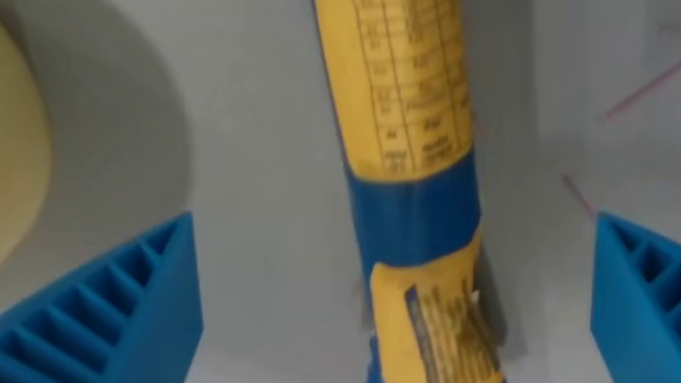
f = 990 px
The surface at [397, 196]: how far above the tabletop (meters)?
0.031 metres

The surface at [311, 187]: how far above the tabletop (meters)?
0.000 metres

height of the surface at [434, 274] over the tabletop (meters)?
0.032 metres

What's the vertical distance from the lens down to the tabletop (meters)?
0.247 metres

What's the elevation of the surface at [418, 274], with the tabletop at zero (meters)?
0.032 metres

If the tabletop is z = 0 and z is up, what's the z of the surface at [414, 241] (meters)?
0.032 metres

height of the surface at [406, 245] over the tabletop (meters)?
0.032 metres

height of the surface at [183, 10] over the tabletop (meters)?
0.000 metres

